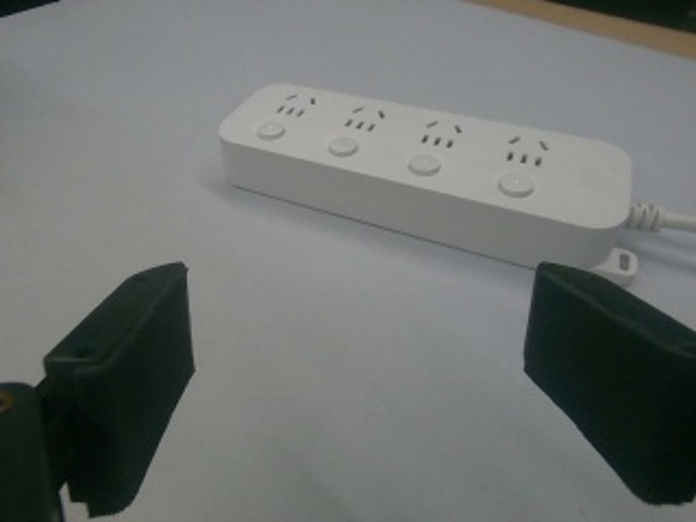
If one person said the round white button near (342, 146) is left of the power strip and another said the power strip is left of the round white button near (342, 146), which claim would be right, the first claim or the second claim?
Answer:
The first claim.
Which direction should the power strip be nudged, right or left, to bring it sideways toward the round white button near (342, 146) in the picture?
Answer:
Left.
